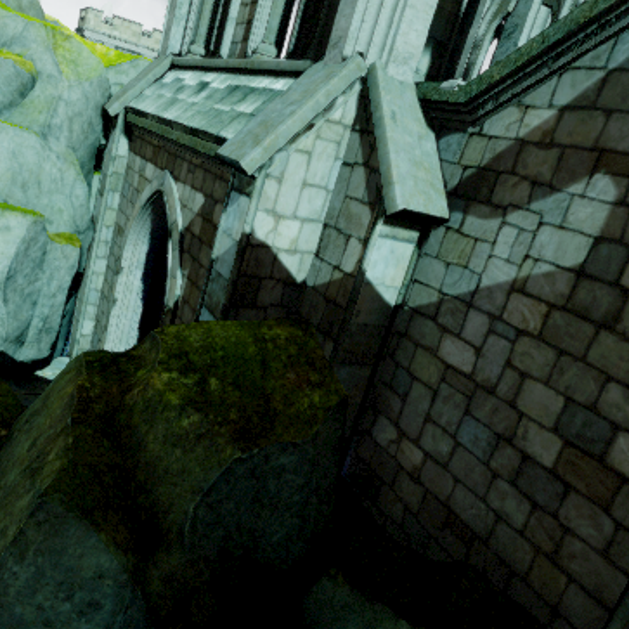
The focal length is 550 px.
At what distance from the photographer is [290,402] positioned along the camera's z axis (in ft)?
16.3

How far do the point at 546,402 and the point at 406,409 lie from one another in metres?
1.67

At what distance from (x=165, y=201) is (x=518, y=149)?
5.78 m

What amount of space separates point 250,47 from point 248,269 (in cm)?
431

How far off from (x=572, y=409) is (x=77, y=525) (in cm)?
404

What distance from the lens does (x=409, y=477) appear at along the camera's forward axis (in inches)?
252

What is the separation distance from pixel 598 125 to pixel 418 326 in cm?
259

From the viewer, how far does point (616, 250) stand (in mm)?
4802

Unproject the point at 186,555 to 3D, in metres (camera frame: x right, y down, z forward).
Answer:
(-1.05, 1.92, 4.46)

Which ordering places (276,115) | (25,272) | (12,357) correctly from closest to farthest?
(276,115) → (25,272) → (12,357)

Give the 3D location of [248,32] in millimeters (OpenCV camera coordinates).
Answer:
(-1126, -4744, 8947)

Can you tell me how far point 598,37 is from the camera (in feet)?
16.2

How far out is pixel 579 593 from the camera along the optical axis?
16.1 feet

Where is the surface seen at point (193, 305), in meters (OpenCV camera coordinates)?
(-1.84, -0.14, 8.10)

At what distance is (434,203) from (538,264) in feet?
4.16

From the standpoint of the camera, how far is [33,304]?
10956 mm

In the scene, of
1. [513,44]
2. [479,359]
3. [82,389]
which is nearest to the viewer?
[82,389]

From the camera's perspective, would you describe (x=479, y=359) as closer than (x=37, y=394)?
Yes

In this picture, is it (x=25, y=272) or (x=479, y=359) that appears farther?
(x=25, y=272)

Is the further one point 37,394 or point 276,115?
point 37,394

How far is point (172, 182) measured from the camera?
358 inches

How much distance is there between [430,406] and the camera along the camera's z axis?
6.23 meters

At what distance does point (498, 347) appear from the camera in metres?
5.62
